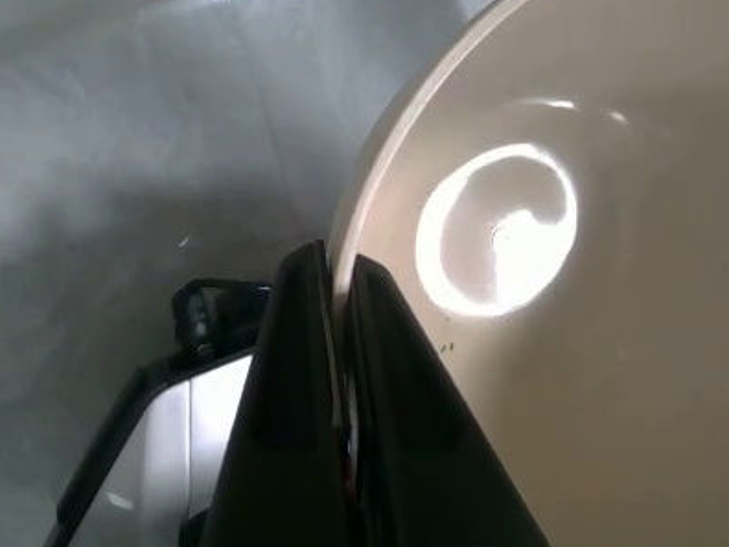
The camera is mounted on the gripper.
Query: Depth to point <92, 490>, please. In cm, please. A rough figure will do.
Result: In this image, the depth of point <92, 490> is roughly 40 centimeters.
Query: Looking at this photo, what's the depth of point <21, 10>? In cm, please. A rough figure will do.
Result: From the viewpoint of this photo, point <21, 10> is 33 centimeters away.
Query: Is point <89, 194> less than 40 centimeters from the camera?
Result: no
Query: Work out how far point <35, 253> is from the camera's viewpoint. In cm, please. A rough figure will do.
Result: In camera coordinates, point <35, 253> has a depth of 55 centimeters.
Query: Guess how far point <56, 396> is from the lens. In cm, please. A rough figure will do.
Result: Relative to the camera, point <56, 396> sits at a depth of 58 centimeters.
